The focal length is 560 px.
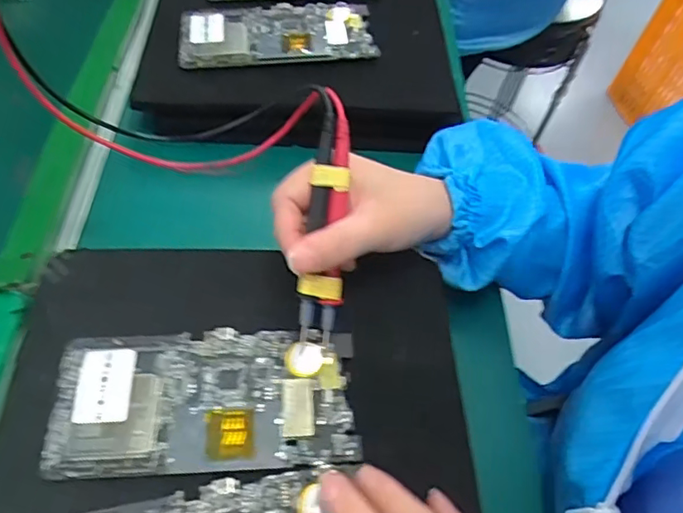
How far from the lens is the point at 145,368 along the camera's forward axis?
1.005 ft

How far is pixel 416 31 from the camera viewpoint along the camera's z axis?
18.31 inches

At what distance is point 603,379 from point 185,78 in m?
0.358

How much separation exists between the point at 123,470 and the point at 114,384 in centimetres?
4.4

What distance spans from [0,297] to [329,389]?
0.210 meters

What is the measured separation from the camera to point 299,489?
28.0 cm

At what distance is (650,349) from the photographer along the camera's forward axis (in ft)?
1.000

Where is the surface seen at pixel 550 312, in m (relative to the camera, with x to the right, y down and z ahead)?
(0.151, 0.040, 0.413)

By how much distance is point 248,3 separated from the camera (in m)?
0.478

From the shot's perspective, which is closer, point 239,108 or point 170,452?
point 170,452

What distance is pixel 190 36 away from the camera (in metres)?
0.449

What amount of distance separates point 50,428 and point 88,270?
9.8 centimetres

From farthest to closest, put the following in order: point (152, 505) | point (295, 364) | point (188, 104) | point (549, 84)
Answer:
point (549, 84), point (188, 104), point (295, 364), point (152, 505)

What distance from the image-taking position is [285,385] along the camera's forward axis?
304 mm

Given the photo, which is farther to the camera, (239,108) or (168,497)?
(239,108)

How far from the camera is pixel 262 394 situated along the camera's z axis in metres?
0.303

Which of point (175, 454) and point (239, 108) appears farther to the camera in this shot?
point (239, 108)

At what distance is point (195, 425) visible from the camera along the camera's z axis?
29.2cm

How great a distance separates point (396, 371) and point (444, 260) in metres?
0.081

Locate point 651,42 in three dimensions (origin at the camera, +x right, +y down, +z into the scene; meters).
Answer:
(0.704, -0.487, 1.272)

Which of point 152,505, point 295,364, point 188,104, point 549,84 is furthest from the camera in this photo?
point 549,84

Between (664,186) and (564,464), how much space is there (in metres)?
0.166

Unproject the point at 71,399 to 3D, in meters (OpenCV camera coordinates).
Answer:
(-0.142, 0.075, 0.294)
